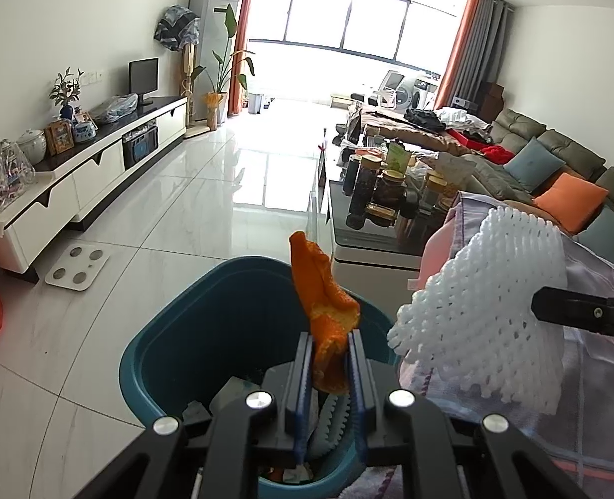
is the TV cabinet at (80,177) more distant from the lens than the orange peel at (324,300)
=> yes
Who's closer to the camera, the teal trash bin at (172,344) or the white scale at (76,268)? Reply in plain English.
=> Should be the teal trash bin.
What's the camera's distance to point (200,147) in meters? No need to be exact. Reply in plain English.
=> Looks like 2.4 m.
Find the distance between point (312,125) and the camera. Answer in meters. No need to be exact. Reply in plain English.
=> Somewhere near 3.4 m.
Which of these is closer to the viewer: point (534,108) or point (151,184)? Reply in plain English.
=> Point (151,184) is closer to the camera.
